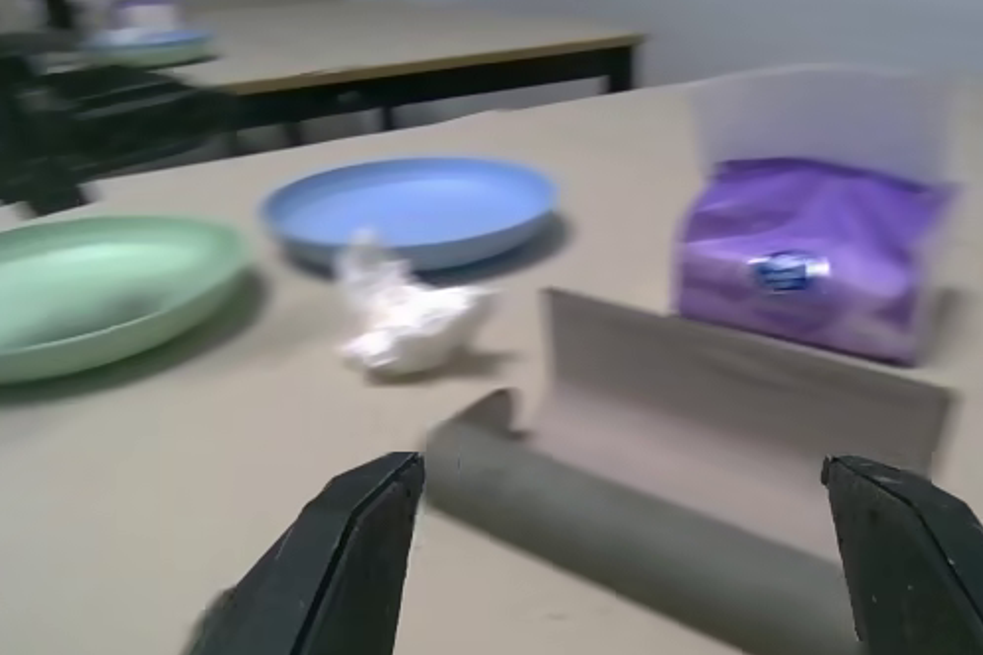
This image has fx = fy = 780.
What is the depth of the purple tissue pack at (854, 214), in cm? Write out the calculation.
Actual span ~ 10.7 cm
Opposite edges: (697, 200), (943, 222)
Span in pixels = sqrt((943 - 697)**2 + (222 - 200)**2) = 247 px
Distance = focal length * actual span / span in pixels = 780 * 10.7 / 247 = 33.8 cm
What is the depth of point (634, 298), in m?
0.412
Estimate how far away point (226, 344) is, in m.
0.370
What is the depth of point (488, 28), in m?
1.528
